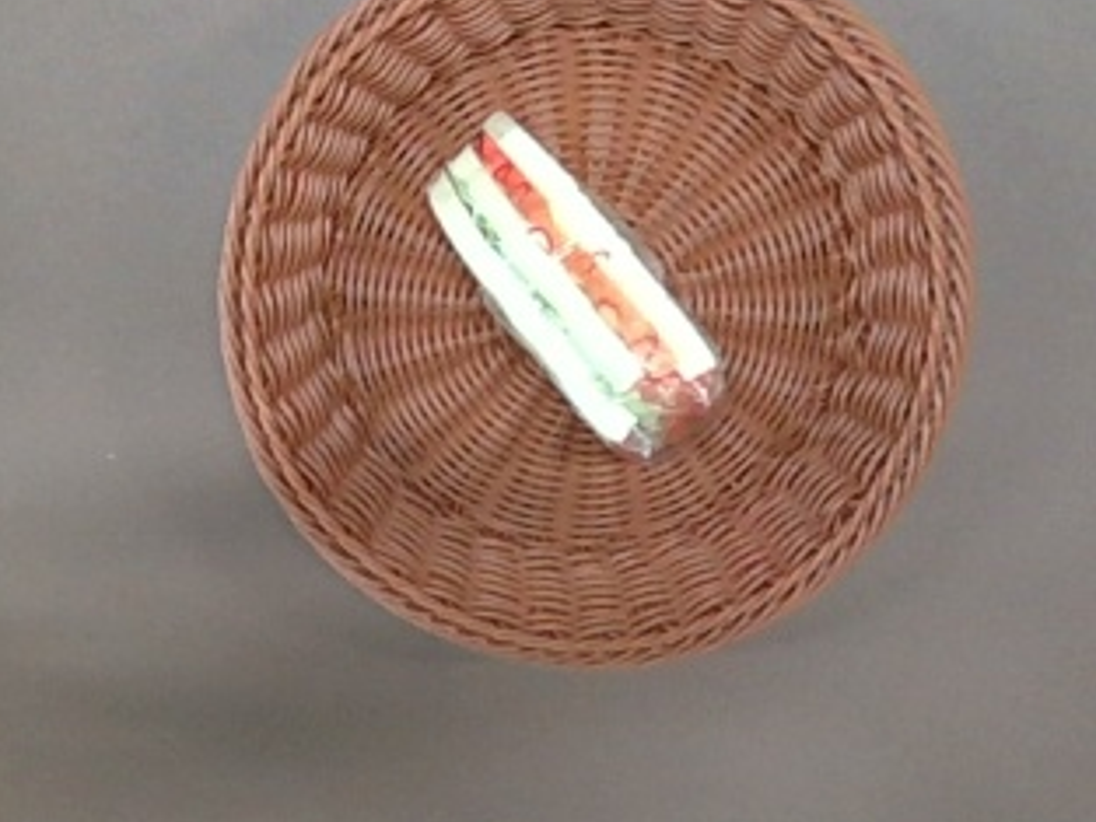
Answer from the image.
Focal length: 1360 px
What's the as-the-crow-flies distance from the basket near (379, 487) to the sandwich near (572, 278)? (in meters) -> 0.142 m.
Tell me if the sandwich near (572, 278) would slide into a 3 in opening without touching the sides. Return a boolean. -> True
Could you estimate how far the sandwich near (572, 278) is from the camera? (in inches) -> 19.2 in.
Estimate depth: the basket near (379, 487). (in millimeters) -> 582 mm.
